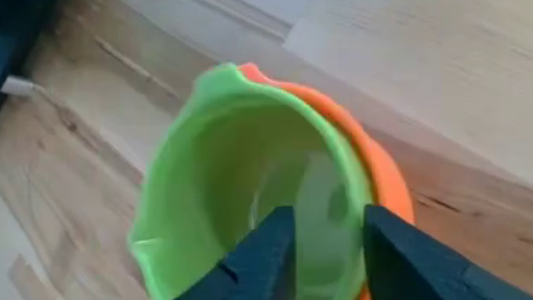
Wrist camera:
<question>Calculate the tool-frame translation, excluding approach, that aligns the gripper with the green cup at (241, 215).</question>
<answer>Left: 29 mm / down: 27 mm</answer>
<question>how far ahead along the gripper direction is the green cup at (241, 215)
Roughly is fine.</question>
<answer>52 mm</answer>
